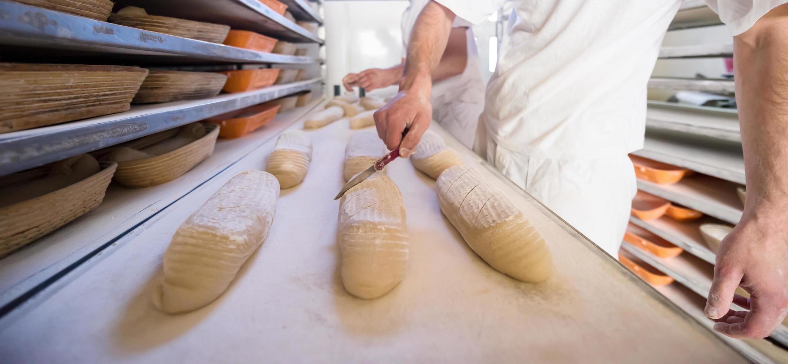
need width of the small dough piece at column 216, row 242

From the image, the width of the small dough piece at column 216, row 242 is estimated at 95 millimetres.

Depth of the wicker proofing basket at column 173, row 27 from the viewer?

The wicker proofing basket at column 173, row 27 is at a depth of 858 millimetres.

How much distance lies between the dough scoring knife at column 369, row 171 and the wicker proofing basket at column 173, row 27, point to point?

The vector from the dough scoring knife at column 369, row 171 to the wicker proofing basket at column 173, row 27 has a length of 497 millimetres.

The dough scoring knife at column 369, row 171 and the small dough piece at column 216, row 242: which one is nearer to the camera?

Between the dough scoring knife at column 369, row 171 and the small dough piece at column 216, row 242, the one more in the foreground is the small dough piece.

